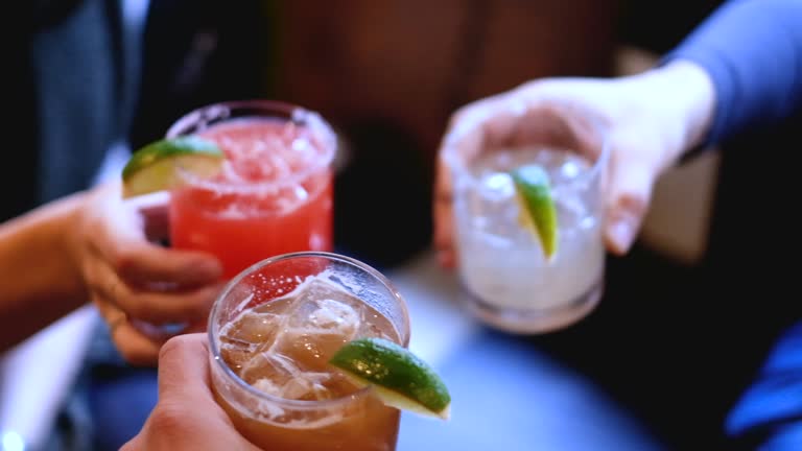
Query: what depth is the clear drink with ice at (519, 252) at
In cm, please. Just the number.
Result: 73.6
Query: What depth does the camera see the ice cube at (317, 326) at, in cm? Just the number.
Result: 56.7
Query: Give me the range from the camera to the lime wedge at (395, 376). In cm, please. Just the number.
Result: 51.9
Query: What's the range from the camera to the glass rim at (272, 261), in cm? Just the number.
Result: 56.9
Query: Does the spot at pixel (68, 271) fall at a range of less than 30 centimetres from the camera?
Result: No
